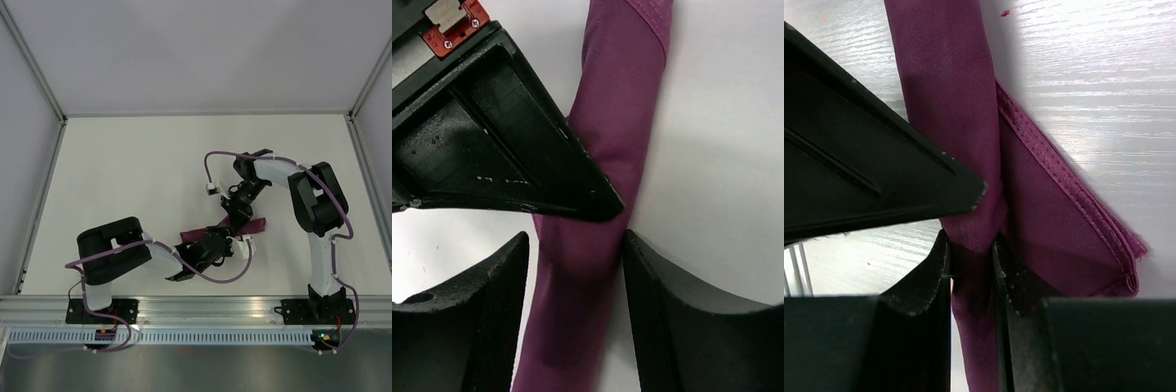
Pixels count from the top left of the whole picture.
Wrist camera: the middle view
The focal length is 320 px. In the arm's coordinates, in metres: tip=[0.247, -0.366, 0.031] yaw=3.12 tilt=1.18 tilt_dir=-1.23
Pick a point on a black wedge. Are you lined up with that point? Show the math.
Black wedge: at (474, 139)
Spot straight below the gripper: (573, 237)
Offset right in the image ≈ 0.005 m (measured in the arm's xy plane; from this camera angle, the point appears left of the landing spot)
Offset up in the image ≈ 0.031 m
Image right, in the arm's axes = (cos(yaw), sin(yaw)) = (cos(3.12), sin(3.12)) = (-1.000, 0.022)
Image up, in the arm's axes = (-sin(yaw), cos(yaw)) = (-0.022, -1.000)
Move = offset right * image right + offset up * image up = 0.005 * (-1.000, 0.022) + 0.031 * (-0.022, -1.000) = (-0.006, -0.031) m
Target = tip + move = (0.247, -0.366) + (-0.006, -0.031) = (0.241, -0.397) m
Distance to move = sqrt((-0.006)^2 + (-0.031)^2) = 0.032 m
Lined up (within 0.02 m)? 0.032 >= 0.02, so no
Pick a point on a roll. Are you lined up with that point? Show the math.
Roll: at (617, 106)
Spot straight below the gripper: (573, 237)
Offset right in the image ≈ 0.027 m
Offset up in the image ≈ 0.057 m
Image right, in the arm's axes = (cos(yaw), sin(yaw)) = (cos(3.12), sin(3.12)) = (-1.000, 0.022)
Image up, in the arm's axes = (-sin(yaw), cos(yaw)) = (-0.022, -1.000)
Move = offset right * image right + offset up * image up = 0.027 * (-1.000, 0.022) + 0.057 * (-0.022, -1.000) = (-0.028, -0.056) m
Target = tip + move = (0.247, -0.366) + (-0.028, -0.056) = (0.219, -0.422) m
Distance to move = sqrt((-0.028)^2 + (-0.056)^2) = 0.063 m
Lined up (within 0.02 m)? 0.063 >= 0.02, so no
